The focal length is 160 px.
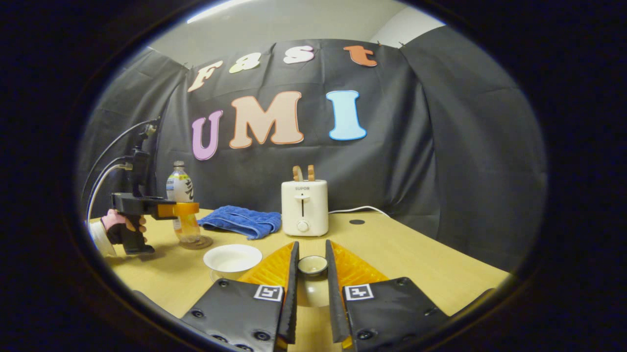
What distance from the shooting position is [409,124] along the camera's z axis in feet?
2.096

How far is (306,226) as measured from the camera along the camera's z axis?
0.406 meters

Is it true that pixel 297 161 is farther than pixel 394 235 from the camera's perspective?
Yes

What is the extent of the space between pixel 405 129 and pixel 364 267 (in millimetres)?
783

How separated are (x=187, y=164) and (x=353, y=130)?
3.389 feet

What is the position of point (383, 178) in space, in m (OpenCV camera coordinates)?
(0.326, -0.005, 0.675)

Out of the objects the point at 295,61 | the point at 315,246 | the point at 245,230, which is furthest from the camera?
the point at 295,61

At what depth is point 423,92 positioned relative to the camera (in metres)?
0.603

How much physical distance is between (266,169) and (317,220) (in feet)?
1.499

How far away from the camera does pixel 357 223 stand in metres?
0.539

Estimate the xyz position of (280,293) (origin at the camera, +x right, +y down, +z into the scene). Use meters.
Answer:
(-0.017, 0.065, 0.058)

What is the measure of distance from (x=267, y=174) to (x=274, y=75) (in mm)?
670

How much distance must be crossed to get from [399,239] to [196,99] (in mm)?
1434

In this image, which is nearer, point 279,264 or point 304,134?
point 279,264

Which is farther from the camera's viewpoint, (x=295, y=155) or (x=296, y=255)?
(x=295, y=155)

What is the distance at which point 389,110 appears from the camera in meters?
0.649

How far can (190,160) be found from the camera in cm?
78.2

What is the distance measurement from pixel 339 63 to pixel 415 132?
63.8cm

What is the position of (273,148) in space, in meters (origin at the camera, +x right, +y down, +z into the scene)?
(-0.201, -0.172, 0.738)

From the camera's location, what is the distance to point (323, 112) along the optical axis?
2.333ft

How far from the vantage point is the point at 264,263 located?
9.6cm

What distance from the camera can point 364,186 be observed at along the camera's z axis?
69.1cm

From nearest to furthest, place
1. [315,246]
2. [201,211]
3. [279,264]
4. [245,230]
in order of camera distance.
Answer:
[279,264], [315,246], [245,230], [201,211]
